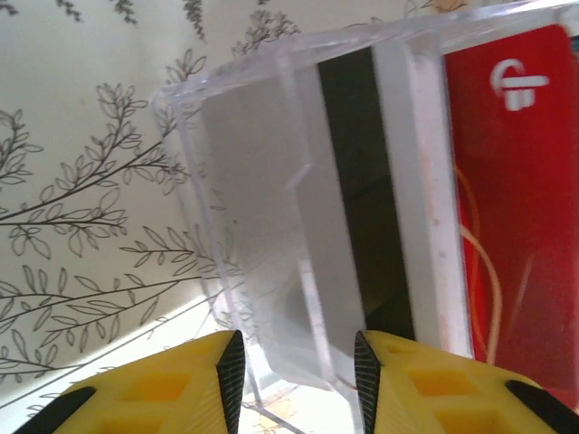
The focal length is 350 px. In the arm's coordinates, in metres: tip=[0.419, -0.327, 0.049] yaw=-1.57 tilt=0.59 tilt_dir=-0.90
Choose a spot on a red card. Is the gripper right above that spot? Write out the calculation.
Red card: pixel (511, 85)
Spot straight below the gripper: (265, 318)
Offset right in the picture ≈ 0.031 m
Offset up in the picture ≈ 0.062 m
Picture right, in the arm's axes = (cos(yaw), sin(yaw)) = (cos(-1.57), sin(-1.57)) = (0.001, -1.000)
Picture up, in the arm's axes = (-sin(yaw), cos(yaw)) = (1.000, 0.001)
Move = offset right · picture right + offset up · picture up = 0.031 · (0.001, -1.000) + 0.062 · (1.000, 0.001) = (0.062, -0.031) m
New position = tip + move = (0.419, -0.327) + (0.062, -0.031) = (0.481, -0.358) m
Length of the move = √(0.062² + (-0.031)²) = 0.069 m
Lined up (within 0.02 m)? 0.069 ≥ 0.02, so no
